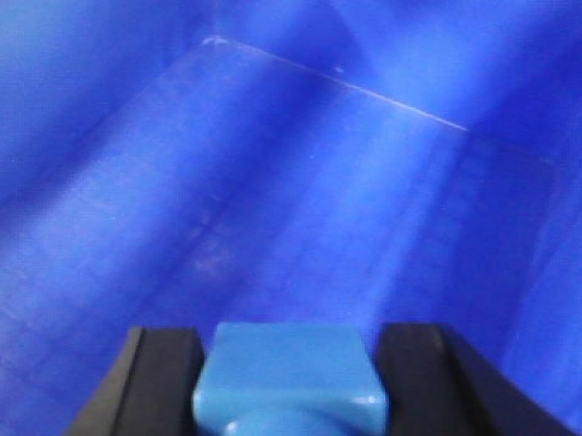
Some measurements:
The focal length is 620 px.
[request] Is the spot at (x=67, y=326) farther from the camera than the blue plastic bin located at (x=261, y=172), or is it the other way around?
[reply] The blue plastic bin located at (x=261, y=172).
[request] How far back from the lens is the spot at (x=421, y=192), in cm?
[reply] 42.1 cm.
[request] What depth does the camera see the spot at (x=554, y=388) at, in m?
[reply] 0.252 m.
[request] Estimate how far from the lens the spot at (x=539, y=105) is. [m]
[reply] 0.424 m.
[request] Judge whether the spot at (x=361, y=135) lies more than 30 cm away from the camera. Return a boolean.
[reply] True
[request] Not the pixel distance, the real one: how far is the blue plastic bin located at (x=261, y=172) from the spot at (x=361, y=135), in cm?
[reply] 7.9 cm.
